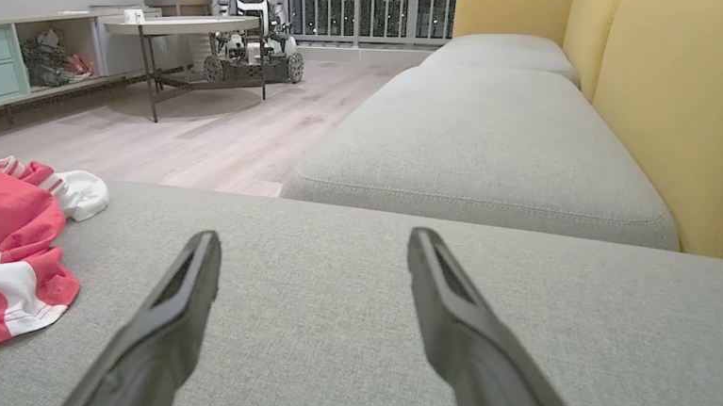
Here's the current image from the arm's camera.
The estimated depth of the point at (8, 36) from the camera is 194.9 centimetres.
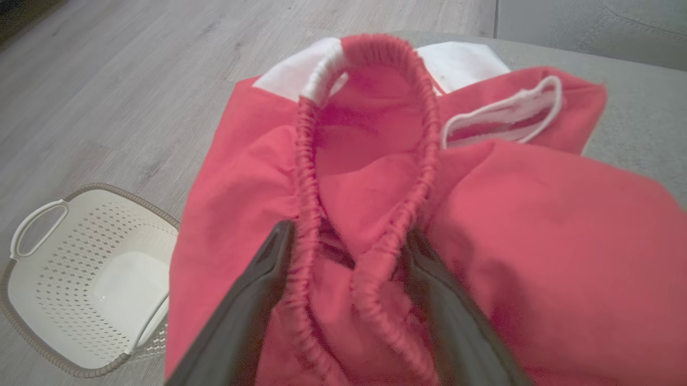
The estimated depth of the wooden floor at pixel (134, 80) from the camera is 81.9 centimetres.
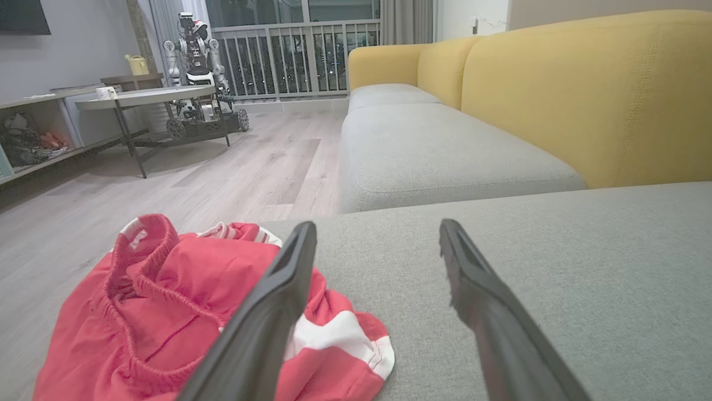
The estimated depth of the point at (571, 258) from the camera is 33.0 centimetres.
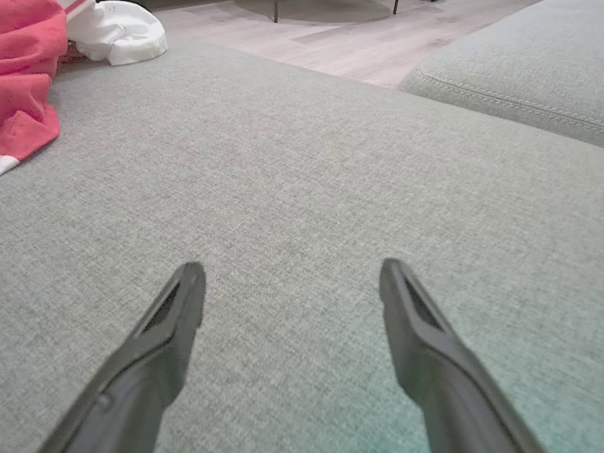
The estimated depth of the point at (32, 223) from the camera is 17.2 centimetres.
